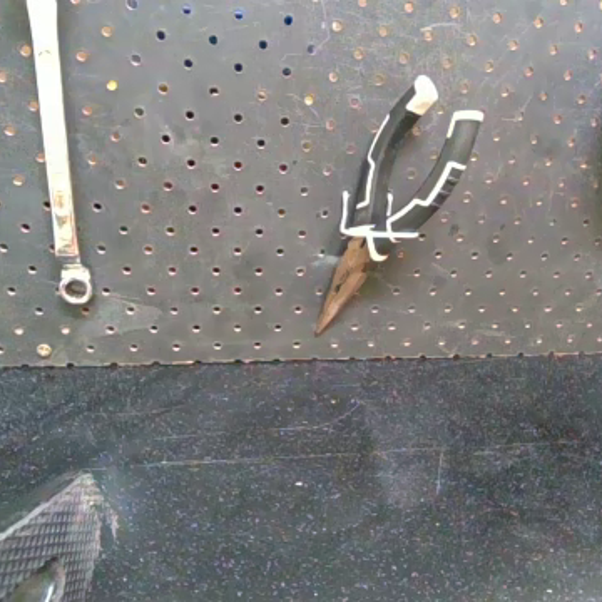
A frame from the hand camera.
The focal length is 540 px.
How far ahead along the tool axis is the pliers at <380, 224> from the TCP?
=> 238mm.
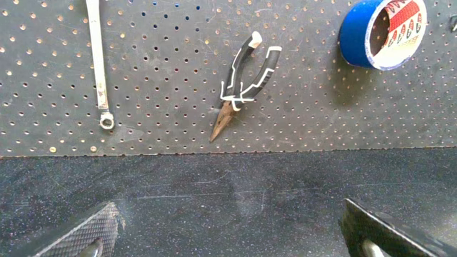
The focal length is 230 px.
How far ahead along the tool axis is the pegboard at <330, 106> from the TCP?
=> 295mm.
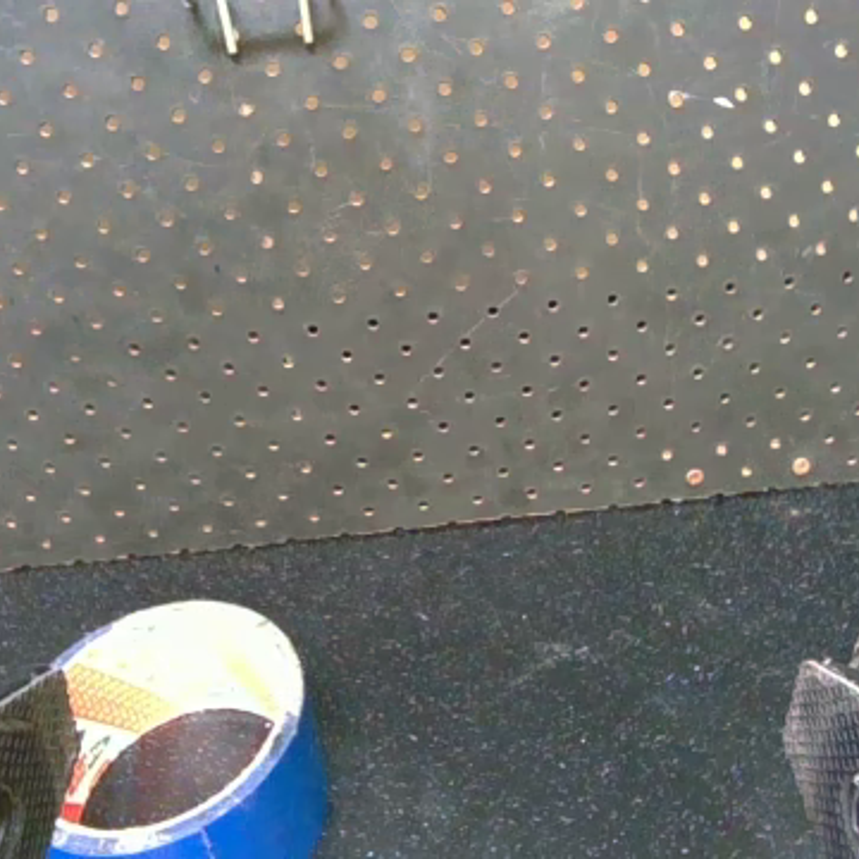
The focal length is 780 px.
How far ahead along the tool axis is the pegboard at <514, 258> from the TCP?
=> 248mm.
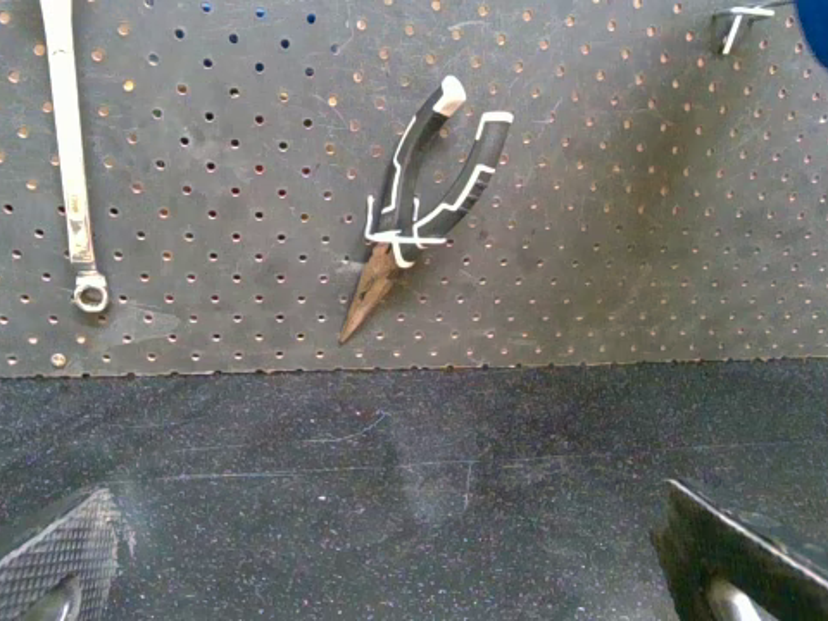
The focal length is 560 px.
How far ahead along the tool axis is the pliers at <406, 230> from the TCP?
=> 239mm.
